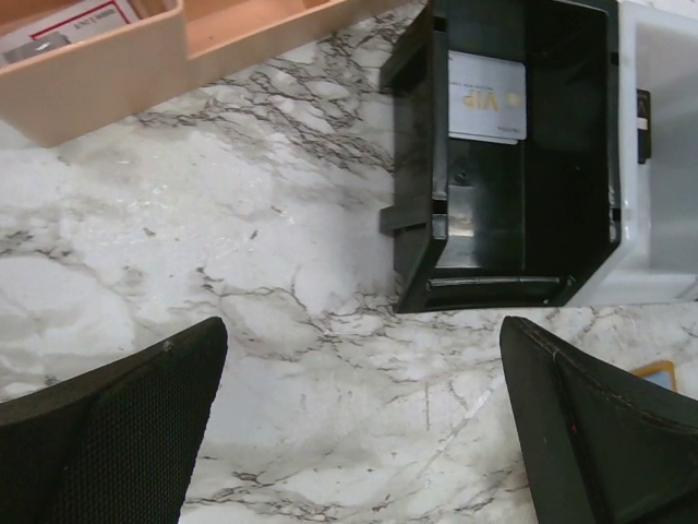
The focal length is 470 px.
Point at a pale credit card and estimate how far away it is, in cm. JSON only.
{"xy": [485, 79], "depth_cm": 31.9}
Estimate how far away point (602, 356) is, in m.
0.364
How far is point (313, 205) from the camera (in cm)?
28.7
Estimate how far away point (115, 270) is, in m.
0.251
